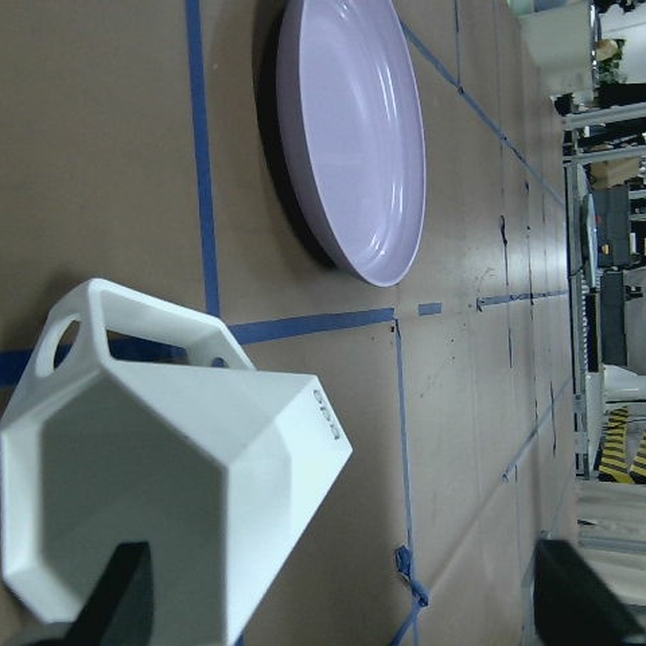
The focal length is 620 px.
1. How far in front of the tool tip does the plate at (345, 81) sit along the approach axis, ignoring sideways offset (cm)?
about 25.8 centimeters
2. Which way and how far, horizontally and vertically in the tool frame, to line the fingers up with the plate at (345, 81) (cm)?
right by 1.8 centimeters and up by 18.7 centimeters
